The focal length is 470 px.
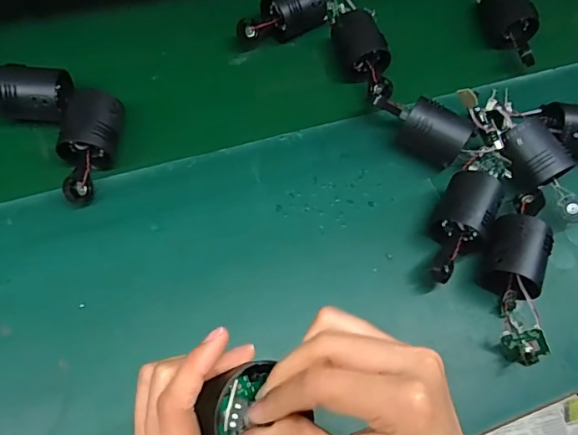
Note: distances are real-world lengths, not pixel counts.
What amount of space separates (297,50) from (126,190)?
0.282 m

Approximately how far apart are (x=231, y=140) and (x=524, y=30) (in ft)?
1.350

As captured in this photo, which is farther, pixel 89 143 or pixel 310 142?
pixel 310 142

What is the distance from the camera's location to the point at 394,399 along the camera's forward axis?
0.614 feet

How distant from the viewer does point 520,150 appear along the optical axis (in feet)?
1.614

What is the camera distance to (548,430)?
26.17 inches

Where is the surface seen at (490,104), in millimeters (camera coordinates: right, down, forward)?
(227, -126, 524)

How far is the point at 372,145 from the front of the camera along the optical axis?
1.727 ft

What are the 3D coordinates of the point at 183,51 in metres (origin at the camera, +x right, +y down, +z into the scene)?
(-0.130, -0.204, 0.573)

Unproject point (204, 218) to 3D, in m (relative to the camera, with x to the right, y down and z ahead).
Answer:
(-0.085, 0.001, 0.467)

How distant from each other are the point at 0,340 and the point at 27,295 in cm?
4.3

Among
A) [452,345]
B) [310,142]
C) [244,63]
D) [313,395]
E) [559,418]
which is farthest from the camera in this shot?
[559,418]

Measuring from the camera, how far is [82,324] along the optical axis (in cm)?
41.0

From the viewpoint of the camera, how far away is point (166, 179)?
487 mm

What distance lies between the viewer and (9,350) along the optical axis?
397 millimetres

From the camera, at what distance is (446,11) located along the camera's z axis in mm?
713

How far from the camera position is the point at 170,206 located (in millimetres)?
471

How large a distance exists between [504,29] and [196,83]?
1.343 feet

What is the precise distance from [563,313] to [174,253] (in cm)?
38.8

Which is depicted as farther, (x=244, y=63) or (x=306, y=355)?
(x=244, y=63)

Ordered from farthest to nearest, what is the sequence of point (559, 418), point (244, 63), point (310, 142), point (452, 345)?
point (559, 418) > point (244, 63) > point (310, 142) > point (452, 345)

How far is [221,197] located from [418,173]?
0.217m
